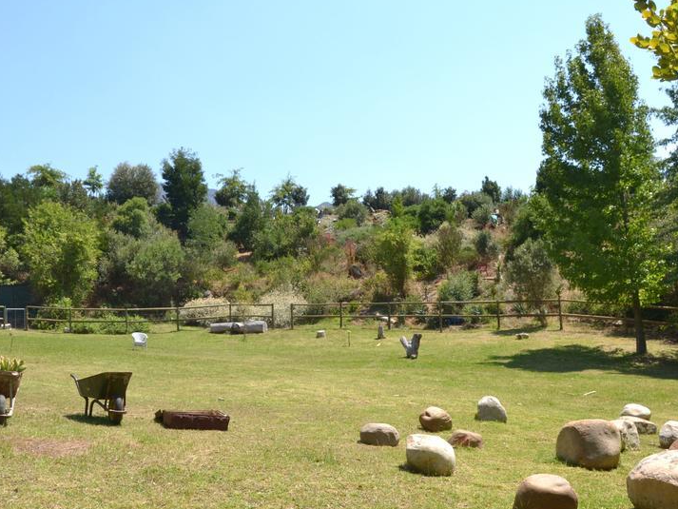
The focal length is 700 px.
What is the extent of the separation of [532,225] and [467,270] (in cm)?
625

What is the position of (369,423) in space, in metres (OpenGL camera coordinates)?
(0.45, -2.52, -10.41)

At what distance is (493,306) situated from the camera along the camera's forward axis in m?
32.2

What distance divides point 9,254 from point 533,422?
37833 mm

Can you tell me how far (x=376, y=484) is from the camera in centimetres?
800

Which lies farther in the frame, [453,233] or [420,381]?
[453,233]

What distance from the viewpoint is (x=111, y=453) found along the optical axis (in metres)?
8.79

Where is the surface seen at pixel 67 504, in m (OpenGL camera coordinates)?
(-2.73, -2.51, -7.02)

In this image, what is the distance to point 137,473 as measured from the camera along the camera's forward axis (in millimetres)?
8077

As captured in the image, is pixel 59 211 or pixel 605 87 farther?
pixel 59 211

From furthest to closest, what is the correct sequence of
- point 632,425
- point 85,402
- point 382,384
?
point 382,384
point 85,402
point 632,425

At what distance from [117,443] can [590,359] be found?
54.3ft

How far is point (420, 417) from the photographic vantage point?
11.3 m

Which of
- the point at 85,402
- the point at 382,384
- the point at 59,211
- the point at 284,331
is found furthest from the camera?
the point at 59,211

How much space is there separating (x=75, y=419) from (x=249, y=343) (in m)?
16.2

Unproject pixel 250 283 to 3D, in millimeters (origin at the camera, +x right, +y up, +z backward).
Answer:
(-5566, -1863, -44271)

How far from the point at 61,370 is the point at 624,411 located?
41.7 ft

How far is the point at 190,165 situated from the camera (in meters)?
65.9

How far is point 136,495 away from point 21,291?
3811 centimetres

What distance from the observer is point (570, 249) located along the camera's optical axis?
22584mm

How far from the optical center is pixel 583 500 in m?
7.58

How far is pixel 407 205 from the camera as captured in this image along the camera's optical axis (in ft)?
219

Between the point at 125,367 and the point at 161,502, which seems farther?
the point at 125,367
